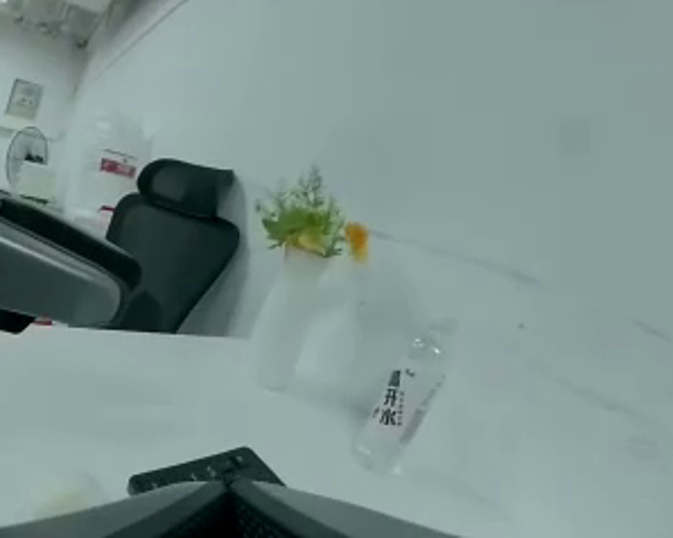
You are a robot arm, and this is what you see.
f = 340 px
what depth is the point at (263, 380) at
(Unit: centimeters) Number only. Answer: 54
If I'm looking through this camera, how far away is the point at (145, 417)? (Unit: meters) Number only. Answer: 0.33
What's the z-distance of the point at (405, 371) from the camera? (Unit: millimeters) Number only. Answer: 422
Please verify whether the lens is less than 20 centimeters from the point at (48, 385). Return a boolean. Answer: false
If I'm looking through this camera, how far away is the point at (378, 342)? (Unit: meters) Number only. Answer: 0.62
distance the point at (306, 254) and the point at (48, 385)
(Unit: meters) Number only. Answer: 0.41
